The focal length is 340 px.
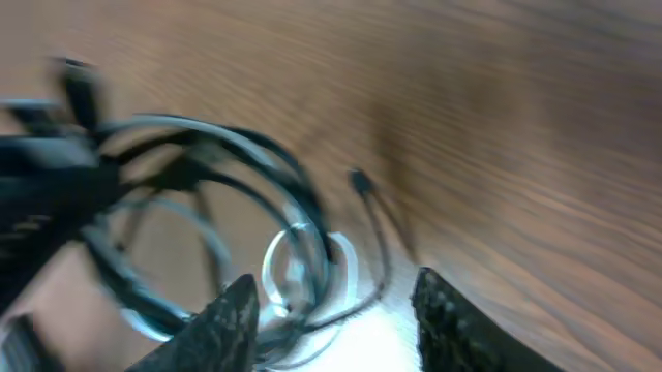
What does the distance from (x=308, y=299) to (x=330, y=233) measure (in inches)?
6.52

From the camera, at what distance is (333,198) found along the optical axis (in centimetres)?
30.5

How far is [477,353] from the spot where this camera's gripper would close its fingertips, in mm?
46

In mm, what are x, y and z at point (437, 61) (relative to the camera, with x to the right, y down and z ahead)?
(91, -103, 280)

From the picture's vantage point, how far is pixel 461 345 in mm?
64

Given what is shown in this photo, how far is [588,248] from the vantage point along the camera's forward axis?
0.706ft

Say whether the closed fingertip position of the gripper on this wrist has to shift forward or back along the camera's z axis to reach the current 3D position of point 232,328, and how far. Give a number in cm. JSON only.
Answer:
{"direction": "back", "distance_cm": 2.1}

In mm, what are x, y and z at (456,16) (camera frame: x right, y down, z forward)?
(108, -141, 278)

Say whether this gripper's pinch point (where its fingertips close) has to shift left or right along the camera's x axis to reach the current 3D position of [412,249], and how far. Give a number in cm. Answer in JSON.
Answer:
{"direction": "right", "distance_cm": 6.7}

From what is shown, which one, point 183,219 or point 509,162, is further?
point 183,219

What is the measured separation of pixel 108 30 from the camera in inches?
21.17

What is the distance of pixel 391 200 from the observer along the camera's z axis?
280mm

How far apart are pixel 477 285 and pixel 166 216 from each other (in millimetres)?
347

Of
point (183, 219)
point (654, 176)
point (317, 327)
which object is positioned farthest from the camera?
point (183, 219)

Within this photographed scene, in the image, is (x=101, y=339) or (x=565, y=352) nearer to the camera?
(x=565, y=352)

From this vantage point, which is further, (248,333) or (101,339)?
(101,339)

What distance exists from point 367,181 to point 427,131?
0.065m

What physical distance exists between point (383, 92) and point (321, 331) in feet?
0.711

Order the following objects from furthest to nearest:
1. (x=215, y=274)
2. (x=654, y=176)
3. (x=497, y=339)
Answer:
(x=215, y=274)
(x=654, y=176)
(x=497, y=339)

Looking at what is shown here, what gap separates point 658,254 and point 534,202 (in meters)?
0.070

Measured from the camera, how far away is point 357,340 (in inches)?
10.83

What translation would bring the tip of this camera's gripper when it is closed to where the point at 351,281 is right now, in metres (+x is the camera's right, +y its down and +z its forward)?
(0.020, 0.048, 0.190)

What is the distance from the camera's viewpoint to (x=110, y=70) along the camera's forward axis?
51.5 centimetres

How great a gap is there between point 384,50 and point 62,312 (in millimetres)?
555

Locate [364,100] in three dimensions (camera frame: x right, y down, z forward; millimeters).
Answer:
(33, -76, 306)

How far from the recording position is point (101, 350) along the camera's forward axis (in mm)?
423

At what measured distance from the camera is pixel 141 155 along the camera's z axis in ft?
0.402
